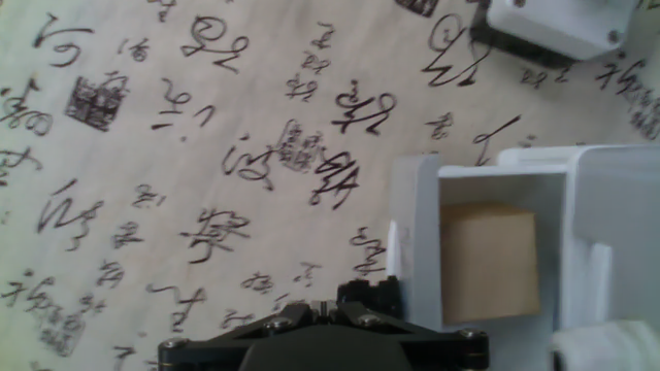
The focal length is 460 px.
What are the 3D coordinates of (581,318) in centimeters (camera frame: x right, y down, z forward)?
(11.2, 6.2, 21.1)

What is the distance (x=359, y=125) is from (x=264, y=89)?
0.065 metres

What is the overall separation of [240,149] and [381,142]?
0.301 ft

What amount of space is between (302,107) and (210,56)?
6.6cm

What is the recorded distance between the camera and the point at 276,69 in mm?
299

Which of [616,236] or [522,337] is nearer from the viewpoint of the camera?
[616,236]

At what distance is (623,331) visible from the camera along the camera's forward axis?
0.532ft

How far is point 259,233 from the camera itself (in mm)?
307

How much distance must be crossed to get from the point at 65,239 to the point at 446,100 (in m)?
0.262

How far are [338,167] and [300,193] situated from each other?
30 mm

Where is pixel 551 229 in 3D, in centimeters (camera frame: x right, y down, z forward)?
(13.8, 3.0, 29.7)

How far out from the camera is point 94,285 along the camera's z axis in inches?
11.94

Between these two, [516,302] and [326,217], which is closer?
[516,302]

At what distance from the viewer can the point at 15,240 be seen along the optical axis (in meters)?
0.299

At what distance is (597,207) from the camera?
0.654 ft

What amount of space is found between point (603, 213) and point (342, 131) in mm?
159

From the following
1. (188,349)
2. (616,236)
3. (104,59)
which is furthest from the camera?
(104,59)

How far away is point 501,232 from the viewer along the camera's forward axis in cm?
25.3

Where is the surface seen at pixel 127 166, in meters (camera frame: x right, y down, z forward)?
(-0.132, -0.010, 0.299)

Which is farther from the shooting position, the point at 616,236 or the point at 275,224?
the point at 275,224

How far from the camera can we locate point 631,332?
0.523ft

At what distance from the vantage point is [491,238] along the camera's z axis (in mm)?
253

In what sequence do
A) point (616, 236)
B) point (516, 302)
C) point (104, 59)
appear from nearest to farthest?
point (616, 236) < point (516, 302) < point (104, 59)
